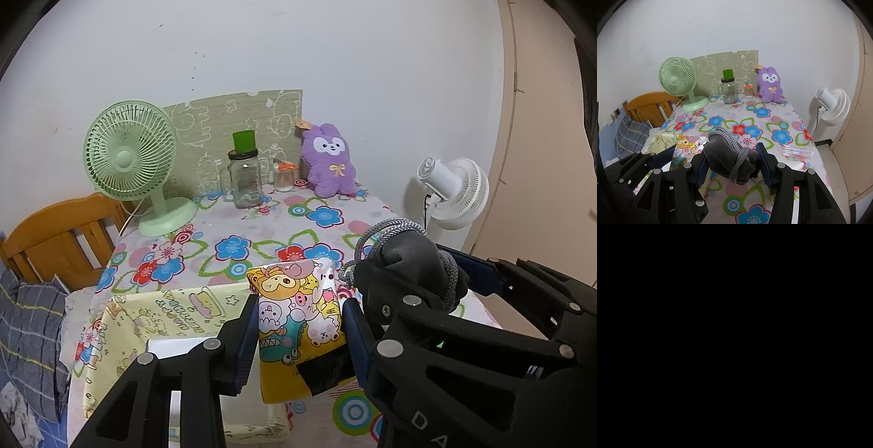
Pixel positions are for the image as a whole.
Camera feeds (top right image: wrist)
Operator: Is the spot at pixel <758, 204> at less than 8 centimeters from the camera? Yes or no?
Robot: No.
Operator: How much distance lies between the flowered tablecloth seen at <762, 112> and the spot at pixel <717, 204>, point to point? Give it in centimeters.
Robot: Close to 42.4 centimeters.
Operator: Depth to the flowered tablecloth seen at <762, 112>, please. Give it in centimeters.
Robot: Maybe 49.7 centimeters.
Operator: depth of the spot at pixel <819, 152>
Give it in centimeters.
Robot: The camera is 94.0 centimeters from the spot at pixel <819, 152>.
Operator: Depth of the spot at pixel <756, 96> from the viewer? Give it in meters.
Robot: Close to 0.636 meters.
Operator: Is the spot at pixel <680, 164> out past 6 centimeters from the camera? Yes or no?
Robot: Yes.
